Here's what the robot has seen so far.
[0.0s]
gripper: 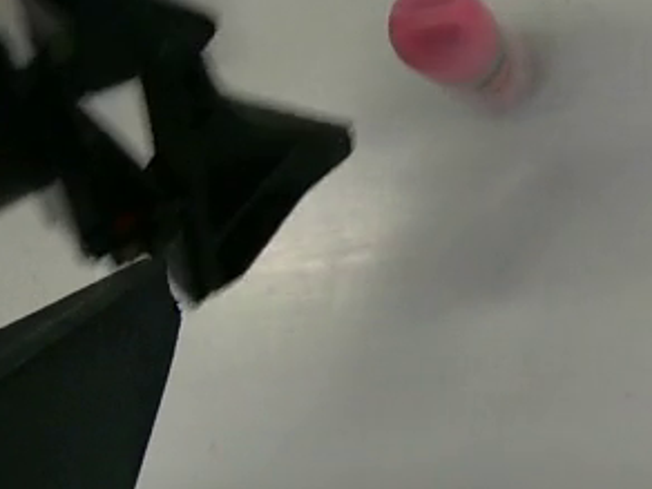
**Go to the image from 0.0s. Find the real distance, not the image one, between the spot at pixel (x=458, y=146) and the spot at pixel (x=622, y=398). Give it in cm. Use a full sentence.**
The real-world distance between the spot at pixel (x=458, y=146) and the spot at pixel (x=622, y=398) is approximately 15.9cm.

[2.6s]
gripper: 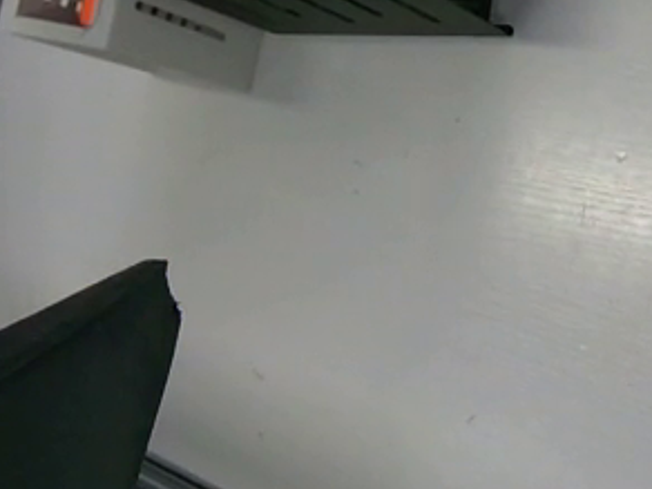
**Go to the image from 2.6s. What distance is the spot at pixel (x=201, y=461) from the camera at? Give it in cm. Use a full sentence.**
The spot at pixel (x=201, y=461) lies at roughly 64.3cm from the camera.

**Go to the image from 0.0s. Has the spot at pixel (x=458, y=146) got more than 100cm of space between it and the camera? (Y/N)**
N.

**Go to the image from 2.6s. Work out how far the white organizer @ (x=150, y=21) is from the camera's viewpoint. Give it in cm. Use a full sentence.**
The white organizer @ (x=150, y=21) appears at a camera distance of 55.4cm.

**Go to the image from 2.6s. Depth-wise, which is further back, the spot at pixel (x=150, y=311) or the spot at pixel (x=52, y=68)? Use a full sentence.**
From the camera's viewpoint, the farther of the spot at pixel (x=150, y=311) and the spot at pixel (x=52, y=68) is the spot at pixel (x=52, y=68).

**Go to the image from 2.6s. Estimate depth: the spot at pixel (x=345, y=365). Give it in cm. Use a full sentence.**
In camera coordinates, the spot at pixel (x=345, y=365) has a depth of 57.3cm.

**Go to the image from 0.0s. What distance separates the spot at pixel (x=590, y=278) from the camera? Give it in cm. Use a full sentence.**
The camera depth at the spot at pixel (x=590, y=278) is 44.8cm.

